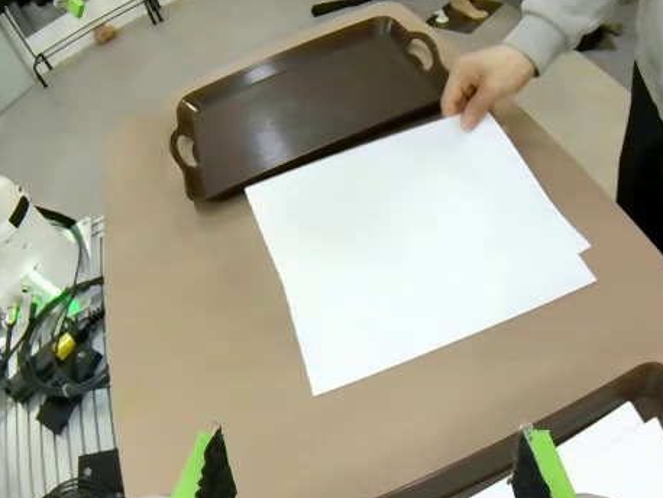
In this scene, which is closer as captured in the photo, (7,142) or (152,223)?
(152,223)

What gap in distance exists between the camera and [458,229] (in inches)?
21.60

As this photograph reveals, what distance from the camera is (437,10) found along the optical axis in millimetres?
2484

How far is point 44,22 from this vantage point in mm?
3685

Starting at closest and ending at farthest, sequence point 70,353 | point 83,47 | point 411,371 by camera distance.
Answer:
point 411,371 → point 70,353 → point 83,47

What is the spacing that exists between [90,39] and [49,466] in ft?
13.913

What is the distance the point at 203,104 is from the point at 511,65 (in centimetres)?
51.7

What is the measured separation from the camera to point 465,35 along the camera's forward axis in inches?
93.18

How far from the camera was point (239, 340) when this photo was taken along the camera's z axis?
1.772ft

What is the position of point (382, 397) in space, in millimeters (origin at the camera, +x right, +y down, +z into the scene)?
(46, 134, 457)

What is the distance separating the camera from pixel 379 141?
670mm

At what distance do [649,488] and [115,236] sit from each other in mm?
716

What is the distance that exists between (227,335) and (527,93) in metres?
1.842

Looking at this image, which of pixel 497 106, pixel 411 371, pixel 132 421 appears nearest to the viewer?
pixel 411 371

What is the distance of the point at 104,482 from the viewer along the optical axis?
2.037ft

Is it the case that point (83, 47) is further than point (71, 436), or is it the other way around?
point (83, 47)

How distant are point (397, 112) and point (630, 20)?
90.22 inches

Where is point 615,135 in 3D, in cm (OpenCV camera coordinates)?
(104.5, -44.1, 171.2)

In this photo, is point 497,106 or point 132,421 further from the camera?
point 497,106

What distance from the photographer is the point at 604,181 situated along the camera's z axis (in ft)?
5.258

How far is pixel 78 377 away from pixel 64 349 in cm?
5.9

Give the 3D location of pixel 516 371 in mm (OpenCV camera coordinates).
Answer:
(163, 108, 435)

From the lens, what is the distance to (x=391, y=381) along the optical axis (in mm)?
464
